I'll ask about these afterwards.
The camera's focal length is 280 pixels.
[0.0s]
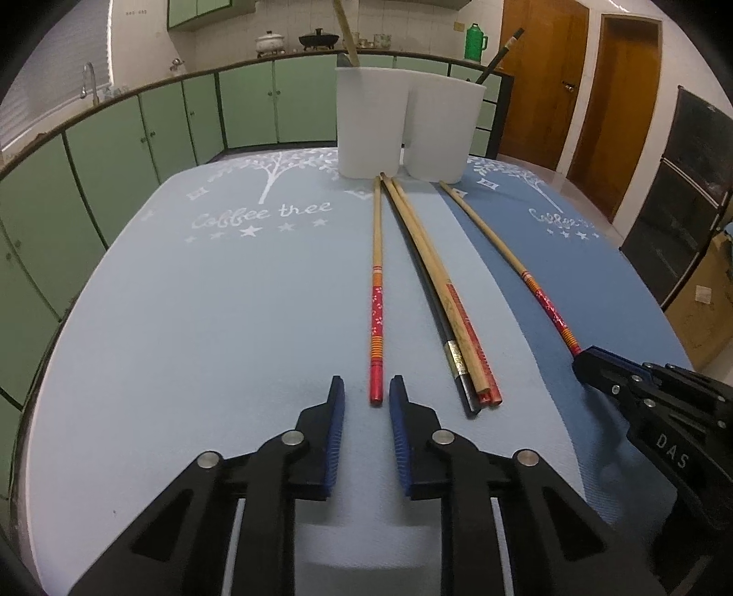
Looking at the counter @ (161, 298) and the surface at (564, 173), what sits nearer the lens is the counter @ (161, 298).
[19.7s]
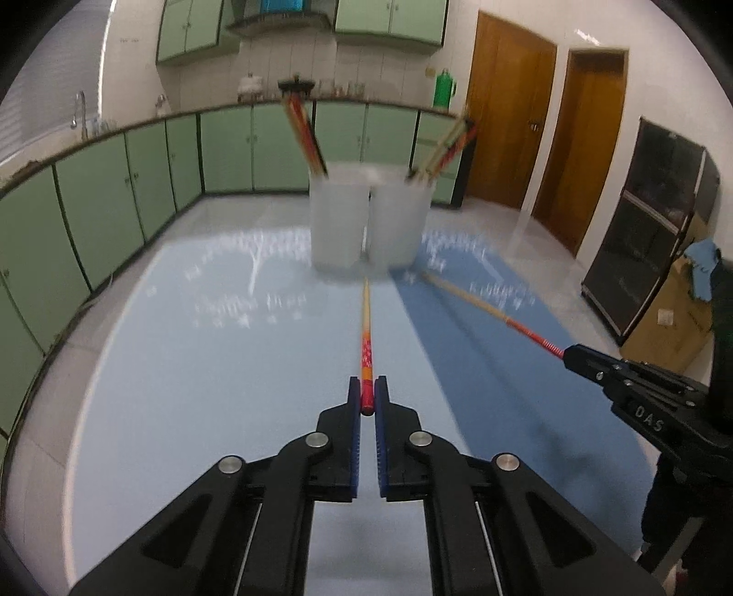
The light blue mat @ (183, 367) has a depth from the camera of 8.6 inches.
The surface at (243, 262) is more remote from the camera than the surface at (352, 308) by 1.8 inches.
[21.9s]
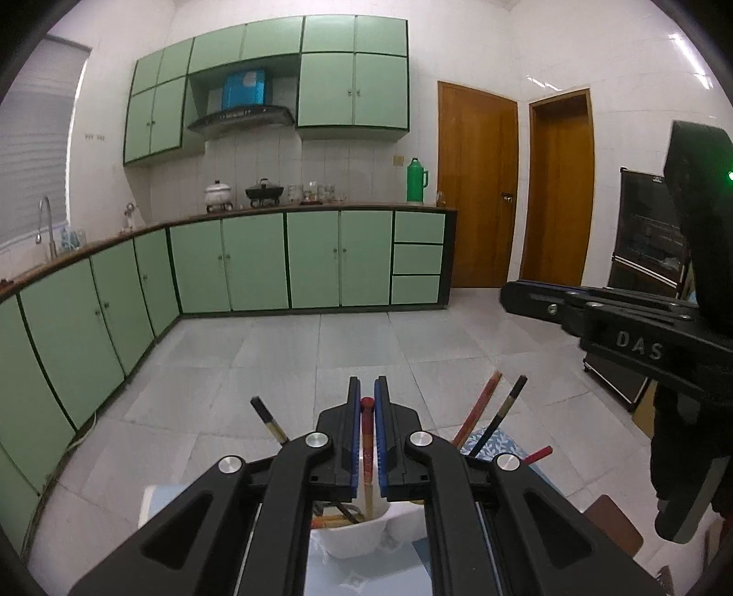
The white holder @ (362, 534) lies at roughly 7.5 inches from the camera.
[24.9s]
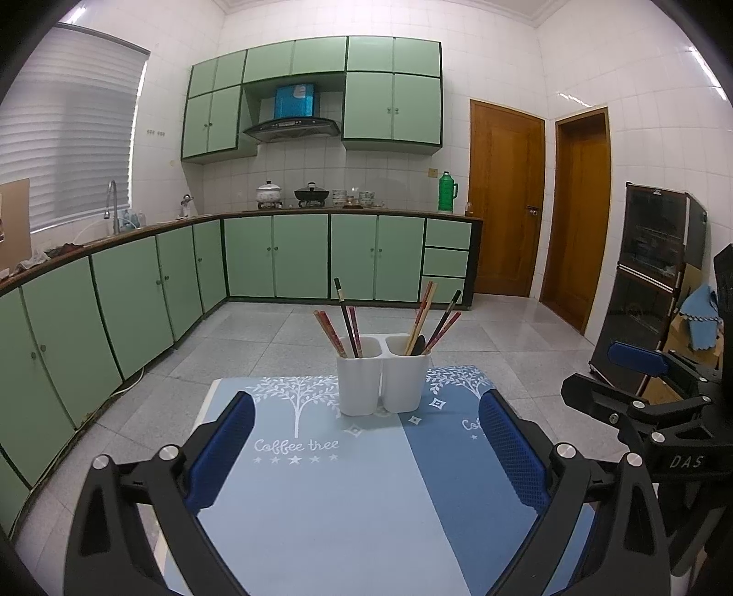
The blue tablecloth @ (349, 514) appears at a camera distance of 11.2 inches.
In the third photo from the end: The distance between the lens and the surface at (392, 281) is 13.9 inches.
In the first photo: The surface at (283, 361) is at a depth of 5.3 inches.
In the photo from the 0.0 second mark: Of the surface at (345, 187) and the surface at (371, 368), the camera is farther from the surface at (345, 187).
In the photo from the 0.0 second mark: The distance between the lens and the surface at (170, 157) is 46.4 inches.
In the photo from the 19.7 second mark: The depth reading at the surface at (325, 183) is 11.0 inches.
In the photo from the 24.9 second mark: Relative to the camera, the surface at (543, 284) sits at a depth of 101.7 inches.
